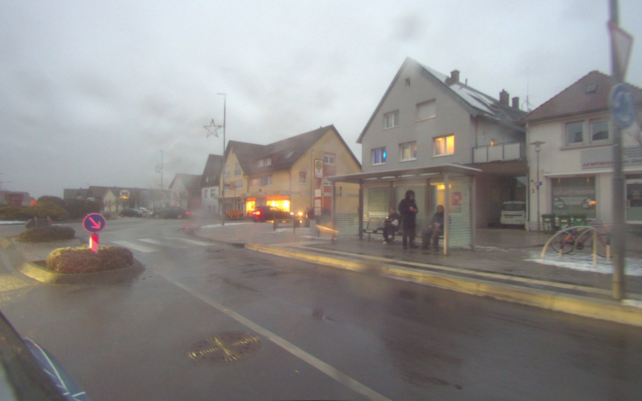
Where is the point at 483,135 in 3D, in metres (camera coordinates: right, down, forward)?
(11.46, -4.23, 22.80)

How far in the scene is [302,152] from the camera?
42.1 metres

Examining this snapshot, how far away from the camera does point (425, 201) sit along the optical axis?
1111cm

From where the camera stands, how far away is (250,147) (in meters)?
56.7

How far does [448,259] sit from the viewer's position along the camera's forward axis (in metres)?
8.63

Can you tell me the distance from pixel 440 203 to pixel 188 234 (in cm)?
1255

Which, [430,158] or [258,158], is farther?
[258,158]

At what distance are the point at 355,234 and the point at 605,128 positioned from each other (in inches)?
729

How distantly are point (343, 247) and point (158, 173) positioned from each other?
121ft

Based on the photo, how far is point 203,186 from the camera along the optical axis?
68.7 meters

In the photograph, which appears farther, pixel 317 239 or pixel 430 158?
pixel 430 158

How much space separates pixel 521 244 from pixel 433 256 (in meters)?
14.6

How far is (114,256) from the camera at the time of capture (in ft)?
24.7

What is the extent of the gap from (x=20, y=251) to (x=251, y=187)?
3883cm

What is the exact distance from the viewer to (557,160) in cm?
1857

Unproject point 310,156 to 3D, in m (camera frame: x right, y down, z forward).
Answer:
(-0.70, -5.35, 42.40)

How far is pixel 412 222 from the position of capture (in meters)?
9.90

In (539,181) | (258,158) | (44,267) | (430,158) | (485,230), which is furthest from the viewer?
(258,158)

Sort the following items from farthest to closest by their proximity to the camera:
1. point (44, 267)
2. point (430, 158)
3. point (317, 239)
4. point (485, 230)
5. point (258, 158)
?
point (258, 158)
point (430, 158)
point (485, 230)
point (317, 239)
point (44, 267)

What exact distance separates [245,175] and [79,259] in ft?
141

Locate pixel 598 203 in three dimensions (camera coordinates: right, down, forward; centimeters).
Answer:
(1463, 19, 1729)

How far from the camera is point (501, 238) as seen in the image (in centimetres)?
2437

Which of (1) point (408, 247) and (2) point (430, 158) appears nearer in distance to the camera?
(1) point (408, 247)
